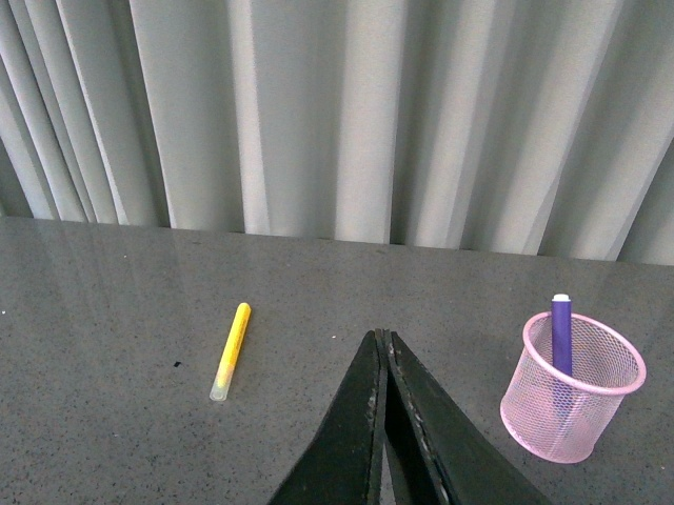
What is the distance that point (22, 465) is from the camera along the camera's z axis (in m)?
0.33

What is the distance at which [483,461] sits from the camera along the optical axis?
0.06 m

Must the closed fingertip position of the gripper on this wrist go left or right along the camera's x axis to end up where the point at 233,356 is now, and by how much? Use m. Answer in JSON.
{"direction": "left", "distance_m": 0.114}

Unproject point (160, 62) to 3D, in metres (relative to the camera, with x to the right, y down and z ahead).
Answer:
(-0.223, -0.248, 0.527)

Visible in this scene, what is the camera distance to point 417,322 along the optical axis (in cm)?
50.5

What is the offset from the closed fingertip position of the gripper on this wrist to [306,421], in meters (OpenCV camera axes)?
(-0.036, 0.125, 0.275)

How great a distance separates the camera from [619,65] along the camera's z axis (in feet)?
1.79

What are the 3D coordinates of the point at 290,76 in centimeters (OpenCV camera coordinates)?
(-6.1, -23.7, 54.5)

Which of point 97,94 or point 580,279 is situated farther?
point 580,279

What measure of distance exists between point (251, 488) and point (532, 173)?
1.738 feet

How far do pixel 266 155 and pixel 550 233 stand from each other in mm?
464

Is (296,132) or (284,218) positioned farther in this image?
(284,218)

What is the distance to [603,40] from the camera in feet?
1.59

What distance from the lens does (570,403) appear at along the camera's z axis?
31.9 centimetres

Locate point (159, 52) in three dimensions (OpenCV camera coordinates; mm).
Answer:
(-222, -258, 520)

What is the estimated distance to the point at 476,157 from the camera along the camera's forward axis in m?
0.59

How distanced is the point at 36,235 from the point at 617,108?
2.842 feet

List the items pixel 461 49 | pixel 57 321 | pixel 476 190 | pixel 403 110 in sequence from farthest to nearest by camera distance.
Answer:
pixel 476 190
pixel 403 110
pixel 461 49
pixel 57 321

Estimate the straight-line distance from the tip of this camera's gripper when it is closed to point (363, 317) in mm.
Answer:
409

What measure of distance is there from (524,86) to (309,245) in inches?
14.75

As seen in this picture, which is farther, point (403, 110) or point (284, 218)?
point (284, 218)

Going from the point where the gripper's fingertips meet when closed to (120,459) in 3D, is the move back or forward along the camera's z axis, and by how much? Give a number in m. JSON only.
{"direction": "forward", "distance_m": 0.236}

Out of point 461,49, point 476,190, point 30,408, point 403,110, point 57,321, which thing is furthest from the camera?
point 476,190

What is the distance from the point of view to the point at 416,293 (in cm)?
55.7

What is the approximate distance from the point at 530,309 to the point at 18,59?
0.73m

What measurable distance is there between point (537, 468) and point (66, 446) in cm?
39.3

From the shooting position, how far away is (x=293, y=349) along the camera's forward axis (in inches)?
17.84
